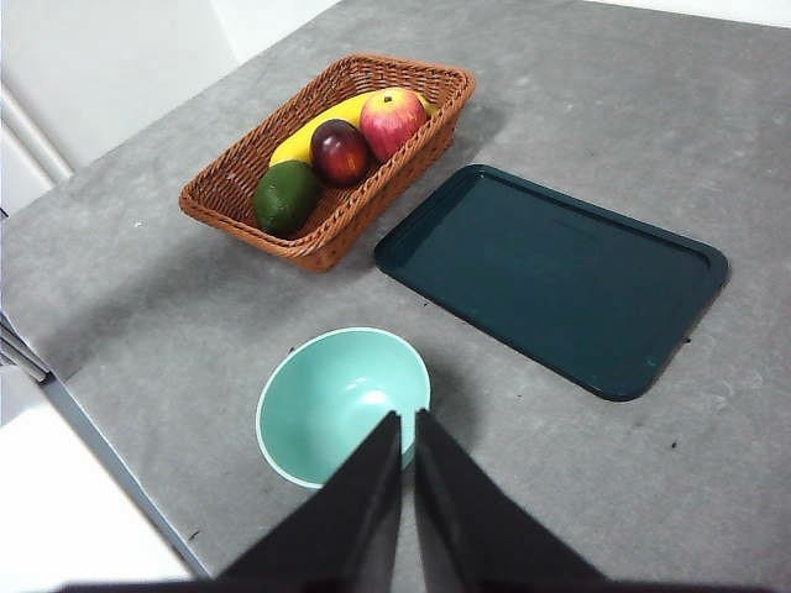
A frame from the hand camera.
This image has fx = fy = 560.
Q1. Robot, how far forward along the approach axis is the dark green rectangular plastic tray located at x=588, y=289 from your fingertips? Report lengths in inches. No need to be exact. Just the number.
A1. 13

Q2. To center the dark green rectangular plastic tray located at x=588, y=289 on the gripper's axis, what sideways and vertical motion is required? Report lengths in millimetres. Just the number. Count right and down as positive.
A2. [+148, +88]

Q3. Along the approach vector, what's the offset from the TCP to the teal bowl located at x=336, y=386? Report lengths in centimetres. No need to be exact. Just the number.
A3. 27

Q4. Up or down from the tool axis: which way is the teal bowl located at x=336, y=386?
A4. down

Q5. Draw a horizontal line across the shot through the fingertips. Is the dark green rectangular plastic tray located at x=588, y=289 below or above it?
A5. above

